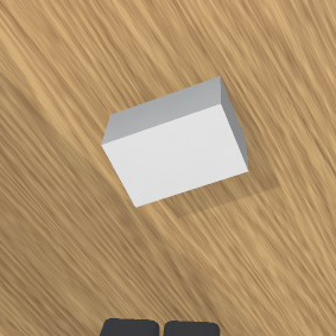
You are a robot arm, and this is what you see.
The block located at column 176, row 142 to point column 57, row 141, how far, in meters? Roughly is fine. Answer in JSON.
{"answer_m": 0.06}
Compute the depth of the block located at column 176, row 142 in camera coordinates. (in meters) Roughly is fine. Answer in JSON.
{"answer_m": 0.26}
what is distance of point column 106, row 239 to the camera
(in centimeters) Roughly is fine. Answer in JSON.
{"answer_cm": 32}
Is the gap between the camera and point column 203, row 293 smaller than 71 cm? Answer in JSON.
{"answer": true}
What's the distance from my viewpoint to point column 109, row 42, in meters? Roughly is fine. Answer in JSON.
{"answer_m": 0.27}
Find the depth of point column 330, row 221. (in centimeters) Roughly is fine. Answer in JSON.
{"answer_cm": 31}
